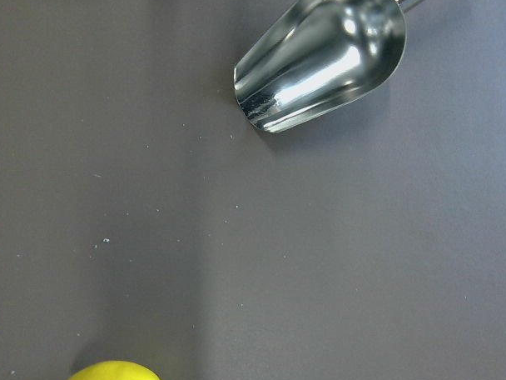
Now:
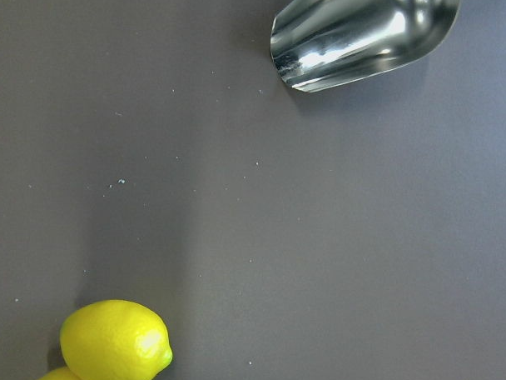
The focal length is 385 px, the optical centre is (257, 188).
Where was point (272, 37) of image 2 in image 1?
[236, 84]
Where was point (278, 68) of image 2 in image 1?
[245, 113]
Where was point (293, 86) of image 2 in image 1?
[262, 128]
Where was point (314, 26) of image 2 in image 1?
[273, 69]
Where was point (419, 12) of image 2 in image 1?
[372, 44]
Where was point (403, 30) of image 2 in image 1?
[359, 62]
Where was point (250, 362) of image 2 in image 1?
out of view
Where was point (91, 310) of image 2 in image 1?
[83, 375]
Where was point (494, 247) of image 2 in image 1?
[487, 261]
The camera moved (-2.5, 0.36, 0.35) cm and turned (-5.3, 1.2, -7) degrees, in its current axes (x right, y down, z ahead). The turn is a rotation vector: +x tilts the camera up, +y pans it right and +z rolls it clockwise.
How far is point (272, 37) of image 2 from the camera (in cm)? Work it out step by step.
In image 1: (236, 84)
Lens distortion: small
Corrected for the turn = (236, 84) rotated by (5.3, -1.2, 7) degrees = (243, 42)
Parallax in x = 243 - 272 = -29 px
Pixels from centre = 243 - 257 = -14 px
Depth = (focal length * move right - pixels from centre * move ahead) / parallax = (385 * (-2.5) - (-14) * 0.35) / (-29) = (-962.5 - (-4.9)) / (-29) = -957.6 / (-29) = 33.0 cm
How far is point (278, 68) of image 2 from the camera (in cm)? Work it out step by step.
In image 1: (245, 113)
Lens distortion: small
Corrected for the turn = (245, 113) rotated by (5.3, -1.2, 7) degrees = (248, 74)
Parallax in x = 248 - 278 = -30 px
Pixels from centre = 248 - 257 = -9 px
Depth = (focal length * move right - pixels from centre * move ahead) / parallax = (385 * (-2.5) - (-9) * 0.35) / (-30) = (-962.5 - (-3.15)) / (-30) = -959.35 / (-30) = 32.0 cm
